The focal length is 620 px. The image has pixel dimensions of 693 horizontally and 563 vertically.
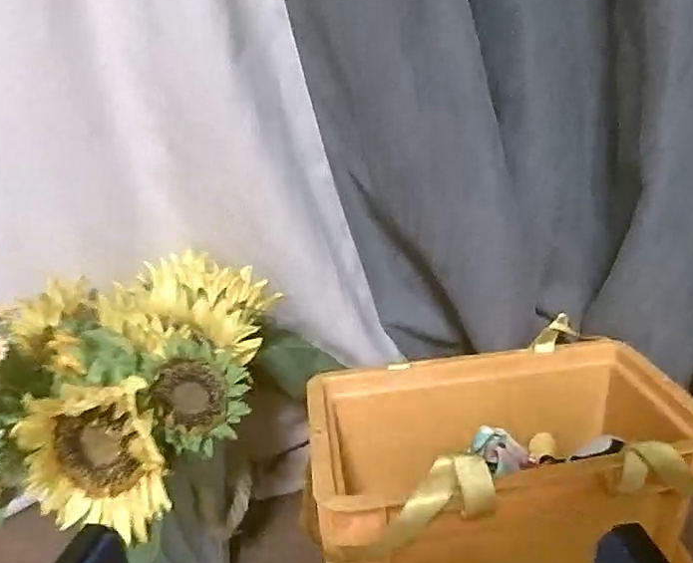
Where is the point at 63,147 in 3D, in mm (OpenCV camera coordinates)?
(-232, -115, 461)

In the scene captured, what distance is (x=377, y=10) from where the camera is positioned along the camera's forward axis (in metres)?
0.456

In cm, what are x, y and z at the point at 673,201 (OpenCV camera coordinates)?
(27.3, -7.4, 46.2)

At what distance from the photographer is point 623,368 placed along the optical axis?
0.507 metres

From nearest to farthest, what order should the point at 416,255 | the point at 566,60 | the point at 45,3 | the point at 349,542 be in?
the point at 349,542 → the point at 45,3 → the point at 566,60 → the point at 416,255

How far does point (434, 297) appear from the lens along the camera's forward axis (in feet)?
1.930

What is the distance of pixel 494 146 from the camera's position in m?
0.473

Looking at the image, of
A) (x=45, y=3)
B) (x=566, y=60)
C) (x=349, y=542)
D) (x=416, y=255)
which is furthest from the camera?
(x=416, y=255)

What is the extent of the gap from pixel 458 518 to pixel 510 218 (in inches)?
10.13

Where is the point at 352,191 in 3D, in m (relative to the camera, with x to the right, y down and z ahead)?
(0.005, -0.085, 0.575)

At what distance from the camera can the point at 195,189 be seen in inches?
19.50

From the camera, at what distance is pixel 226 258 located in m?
0.511

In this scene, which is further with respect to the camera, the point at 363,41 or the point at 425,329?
the point at 425,329

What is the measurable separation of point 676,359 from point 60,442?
21.03 inches

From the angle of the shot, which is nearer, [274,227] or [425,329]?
[274,227]

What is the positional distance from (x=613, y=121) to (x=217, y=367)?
39.1 centimetres

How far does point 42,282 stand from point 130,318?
16.2 cm

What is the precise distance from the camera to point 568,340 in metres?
0.542

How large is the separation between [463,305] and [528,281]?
0.064 meters

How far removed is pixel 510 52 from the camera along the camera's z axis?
46.1 cm

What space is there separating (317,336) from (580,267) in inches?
9.86

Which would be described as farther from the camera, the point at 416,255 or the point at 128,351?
the point at 416,255

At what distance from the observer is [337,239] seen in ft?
1.873
